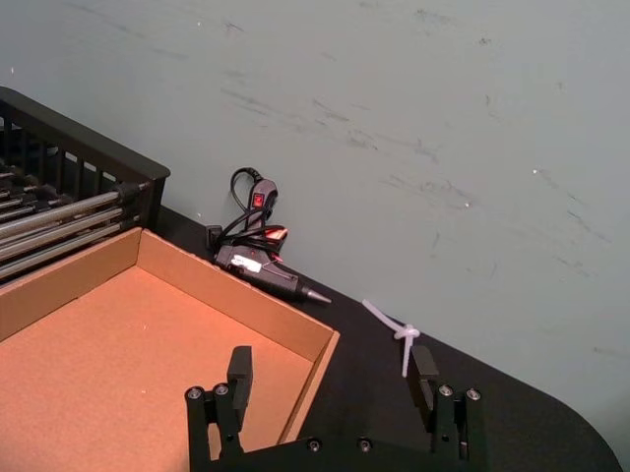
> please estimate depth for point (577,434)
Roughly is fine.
Measured from the camera, point (577,434) is 371 mm away.
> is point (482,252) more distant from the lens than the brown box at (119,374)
Yep
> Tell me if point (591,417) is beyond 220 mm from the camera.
Yep
